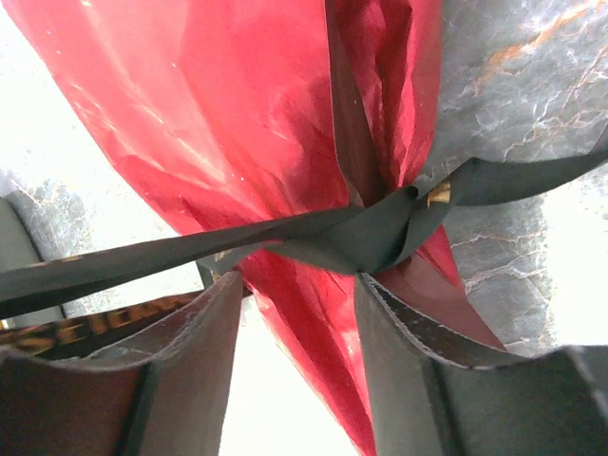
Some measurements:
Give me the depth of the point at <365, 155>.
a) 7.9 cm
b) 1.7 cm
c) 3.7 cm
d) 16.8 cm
d
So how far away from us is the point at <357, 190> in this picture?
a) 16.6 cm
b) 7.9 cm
a
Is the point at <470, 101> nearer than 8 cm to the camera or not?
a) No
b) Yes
a
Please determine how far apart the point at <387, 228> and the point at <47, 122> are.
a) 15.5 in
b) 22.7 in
a
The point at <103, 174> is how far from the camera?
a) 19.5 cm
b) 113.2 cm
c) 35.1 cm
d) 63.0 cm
c
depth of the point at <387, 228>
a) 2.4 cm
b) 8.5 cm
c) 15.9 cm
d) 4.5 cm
c
